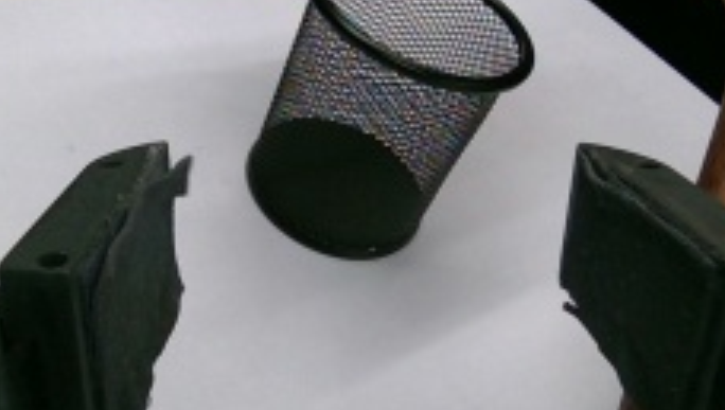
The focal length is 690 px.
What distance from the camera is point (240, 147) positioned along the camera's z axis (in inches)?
12.36

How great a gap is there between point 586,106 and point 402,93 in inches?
10.74

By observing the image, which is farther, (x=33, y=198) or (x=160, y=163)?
(x=33, y=198)

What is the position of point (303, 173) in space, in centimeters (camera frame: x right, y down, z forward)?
(-2.3, -1.3, 27.1)

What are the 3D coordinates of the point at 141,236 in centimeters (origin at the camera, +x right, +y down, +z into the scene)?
(-2.9, 0.4, 8.8)

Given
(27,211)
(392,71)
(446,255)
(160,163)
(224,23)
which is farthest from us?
(224,23)

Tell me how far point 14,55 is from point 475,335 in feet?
0.78

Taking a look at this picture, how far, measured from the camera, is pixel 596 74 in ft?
1.66

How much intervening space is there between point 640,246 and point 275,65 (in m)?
0.30

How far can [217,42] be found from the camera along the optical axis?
0.36 m

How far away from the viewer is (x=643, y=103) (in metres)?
0.50

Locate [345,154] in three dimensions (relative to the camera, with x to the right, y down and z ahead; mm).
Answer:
(-7, -19, 255)

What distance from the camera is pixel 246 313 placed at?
0.832 ft

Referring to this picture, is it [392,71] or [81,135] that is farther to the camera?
[81,135]

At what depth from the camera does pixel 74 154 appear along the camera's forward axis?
27.5cm

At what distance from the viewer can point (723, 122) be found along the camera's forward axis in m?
0.13

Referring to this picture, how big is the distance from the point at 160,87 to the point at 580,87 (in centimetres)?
29.4

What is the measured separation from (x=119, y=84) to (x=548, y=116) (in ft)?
0.85

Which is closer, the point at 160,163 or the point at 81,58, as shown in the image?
the point at 160,163

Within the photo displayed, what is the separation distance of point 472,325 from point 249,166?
117mm

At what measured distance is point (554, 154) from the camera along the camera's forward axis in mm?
409

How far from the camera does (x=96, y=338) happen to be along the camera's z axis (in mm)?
74

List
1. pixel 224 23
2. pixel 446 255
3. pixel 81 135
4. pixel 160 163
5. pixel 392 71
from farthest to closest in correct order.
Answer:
pixel 224 23 > pixel 446 255 > pixel 81 135 > pixel 392 71 > pixel 160 163
